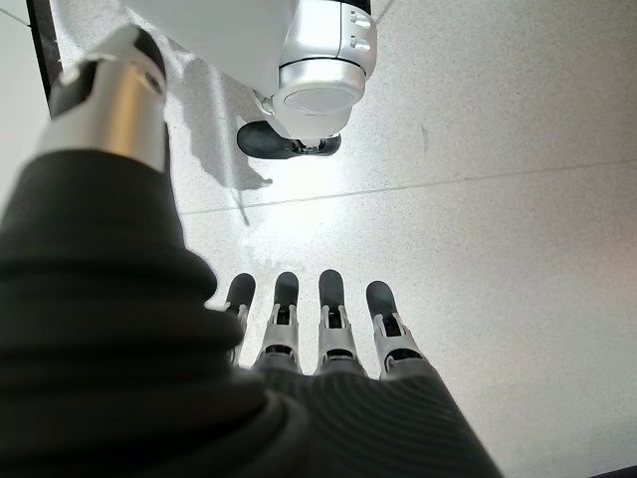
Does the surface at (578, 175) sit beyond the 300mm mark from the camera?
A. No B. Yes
B
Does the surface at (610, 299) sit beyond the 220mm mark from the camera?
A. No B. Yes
B
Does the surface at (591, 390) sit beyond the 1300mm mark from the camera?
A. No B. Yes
A
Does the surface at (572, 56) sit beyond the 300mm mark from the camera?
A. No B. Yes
B
